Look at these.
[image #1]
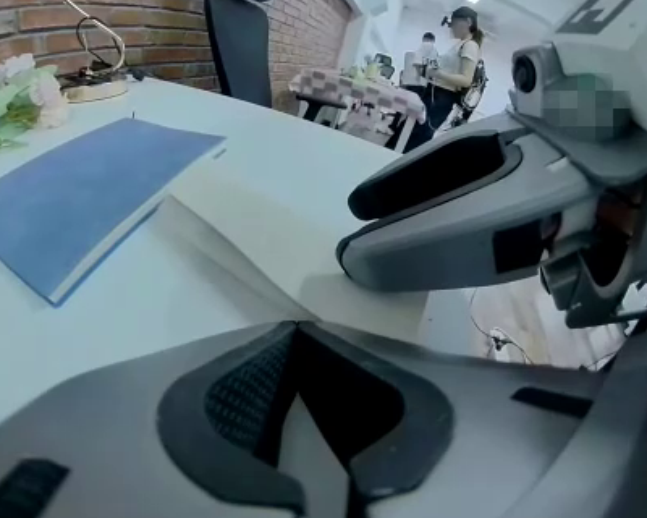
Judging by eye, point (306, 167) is 249 millimetres from the camera.
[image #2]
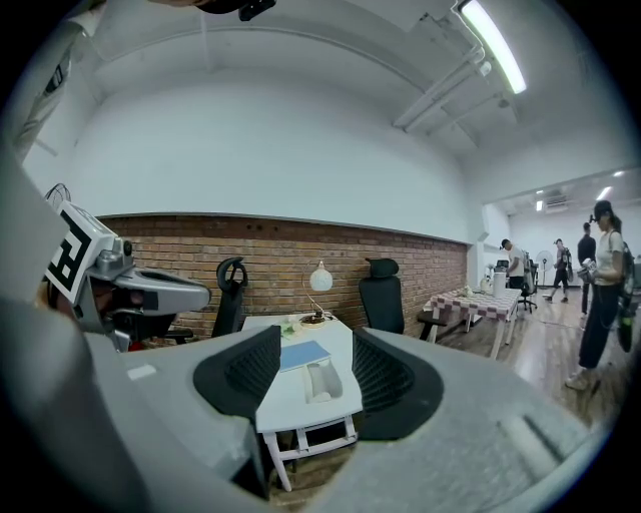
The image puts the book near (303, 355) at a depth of 541 millimetres.
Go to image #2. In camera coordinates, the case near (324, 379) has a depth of 409 millimetres.
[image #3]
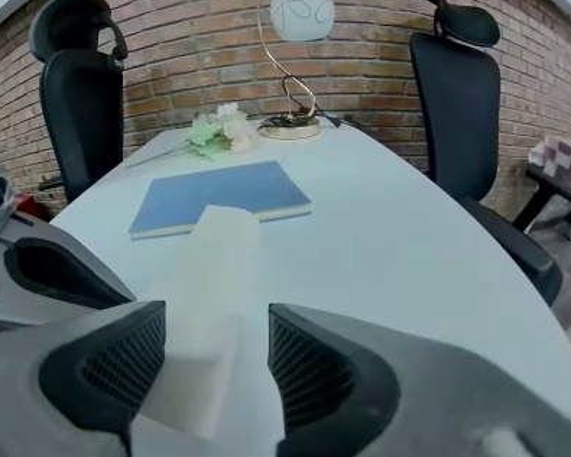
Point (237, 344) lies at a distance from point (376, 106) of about 851 millimetres.
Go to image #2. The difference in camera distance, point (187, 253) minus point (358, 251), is -393 millimetres.
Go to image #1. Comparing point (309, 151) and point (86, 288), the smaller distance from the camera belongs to point (86, 288).
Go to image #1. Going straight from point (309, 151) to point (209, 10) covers 562 millimetres.
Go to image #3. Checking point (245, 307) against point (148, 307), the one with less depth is point (148, 307).
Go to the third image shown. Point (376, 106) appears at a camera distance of 723 millimetres.
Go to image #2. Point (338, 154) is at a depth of 1109 millimetres.
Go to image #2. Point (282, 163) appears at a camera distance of 967 millimetres.
